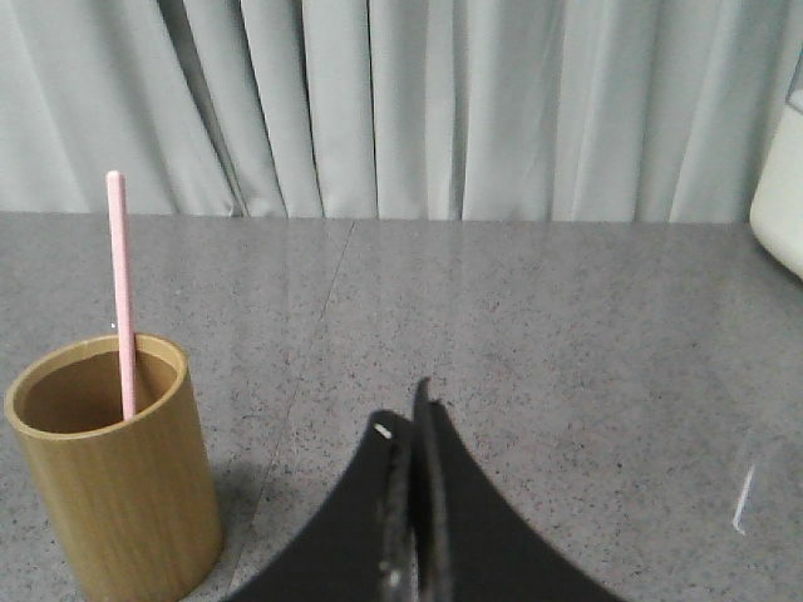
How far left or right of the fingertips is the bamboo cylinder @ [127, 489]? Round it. 5 inches to the left
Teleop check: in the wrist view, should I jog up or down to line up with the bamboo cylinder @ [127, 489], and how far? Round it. 5 inches down
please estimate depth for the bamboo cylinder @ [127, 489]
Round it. 11 inches
